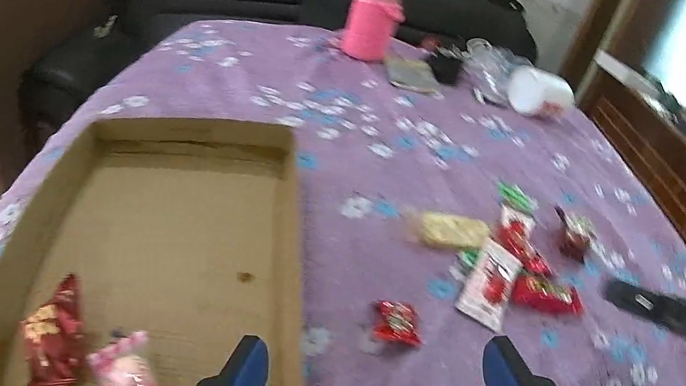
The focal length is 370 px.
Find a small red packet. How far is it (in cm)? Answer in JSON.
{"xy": [397, 321], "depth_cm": 23.8}
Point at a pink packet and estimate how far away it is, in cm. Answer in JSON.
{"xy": [128, 380], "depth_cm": 15.6}
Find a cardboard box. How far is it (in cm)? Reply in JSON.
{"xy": [293, 260], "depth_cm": 22.8}
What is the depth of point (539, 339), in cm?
27.6
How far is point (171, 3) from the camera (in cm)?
110.0
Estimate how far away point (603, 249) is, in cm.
39.2
